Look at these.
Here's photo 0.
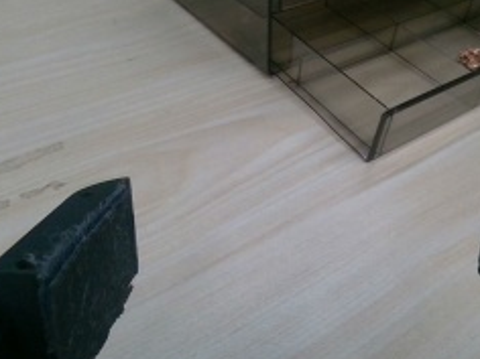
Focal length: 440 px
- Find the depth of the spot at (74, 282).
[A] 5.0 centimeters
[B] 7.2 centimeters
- [B]
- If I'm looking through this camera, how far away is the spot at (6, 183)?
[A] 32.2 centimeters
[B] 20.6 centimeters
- [B]
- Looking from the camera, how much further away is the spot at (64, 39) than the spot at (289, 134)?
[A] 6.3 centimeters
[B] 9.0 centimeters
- [A]
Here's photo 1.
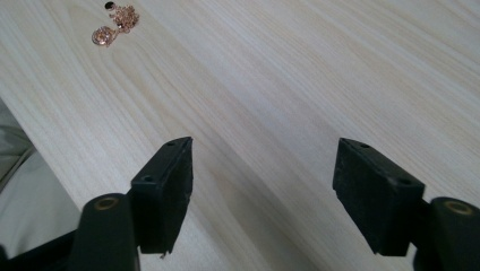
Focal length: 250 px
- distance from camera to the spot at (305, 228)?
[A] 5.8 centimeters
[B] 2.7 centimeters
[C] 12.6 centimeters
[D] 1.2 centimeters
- [C]
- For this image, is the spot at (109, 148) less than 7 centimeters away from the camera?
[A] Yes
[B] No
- [B]
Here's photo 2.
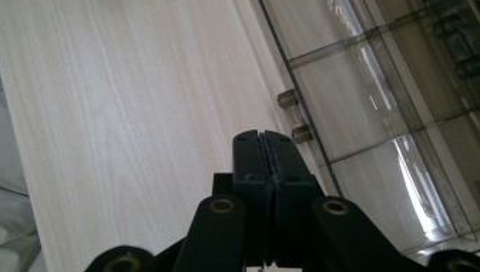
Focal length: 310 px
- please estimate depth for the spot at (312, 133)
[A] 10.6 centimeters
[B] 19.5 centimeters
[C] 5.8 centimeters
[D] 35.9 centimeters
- [B]
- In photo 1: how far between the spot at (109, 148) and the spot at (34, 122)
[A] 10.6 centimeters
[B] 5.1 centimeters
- [B]
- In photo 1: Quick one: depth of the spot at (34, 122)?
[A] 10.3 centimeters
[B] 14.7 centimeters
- [B]
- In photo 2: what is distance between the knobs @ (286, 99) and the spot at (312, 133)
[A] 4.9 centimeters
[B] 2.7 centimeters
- [B]
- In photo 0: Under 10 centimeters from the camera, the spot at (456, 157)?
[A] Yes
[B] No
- [B]
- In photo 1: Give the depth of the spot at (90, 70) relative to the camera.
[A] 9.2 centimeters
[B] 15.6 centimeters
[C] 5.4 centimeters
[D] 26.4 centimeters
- [B]
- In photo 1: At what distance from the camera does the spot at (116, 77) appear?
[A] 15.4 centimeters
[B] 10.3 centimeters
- [A]
